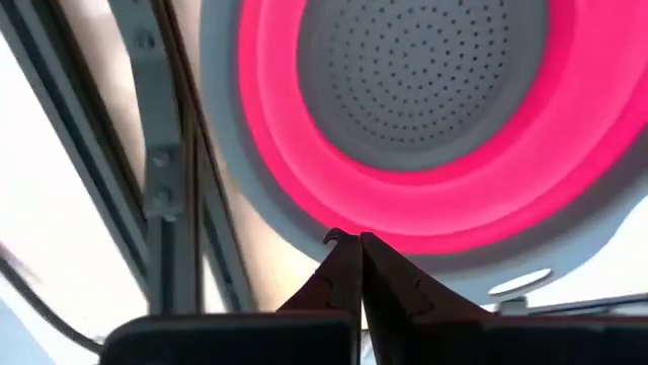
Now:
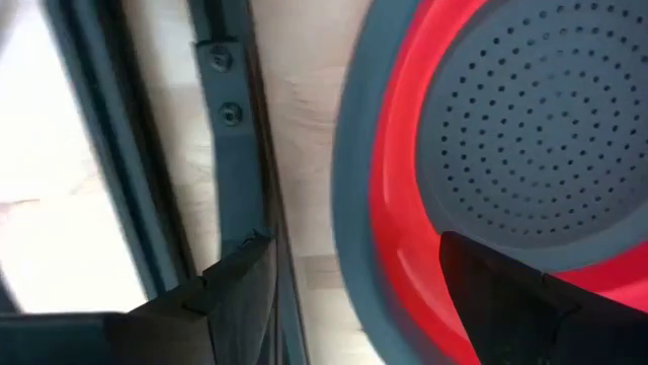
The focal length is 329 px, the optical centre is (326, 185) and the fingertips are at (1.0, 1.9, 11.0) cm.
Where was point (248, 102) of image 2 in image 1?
[157, 29]
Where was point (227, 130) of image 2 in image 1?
[141, 53]
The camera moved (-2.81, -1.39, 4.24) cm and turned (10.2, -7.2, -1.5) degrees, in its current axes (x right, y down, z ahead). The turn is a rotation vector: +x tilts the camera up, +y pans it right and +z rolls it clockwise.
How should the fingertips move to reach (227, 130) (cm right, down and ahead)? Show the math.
Same point in image 1: (141, 53)
Lens distortion: small, but the point shifts too little to triangulate reliably
Depth by eye ≈ 13.3 cm
Right of the camera = (x − centre x) × depth / focal length = (227 − 326) × 13.3 / 329 = -4.0 cm
Down from the camera = (y − centre y) × depth / focal length = (130 − 185) × 13.3 / 329 = -2.2 cm
Offset = (right, down, depth) − fingertips = (-4.0, -2.2, 13.3) − (1.0, 1.9, 11.0) = (-5.0, -4.1, 2.3) cm
Would the fingertips close on that exact spot? no
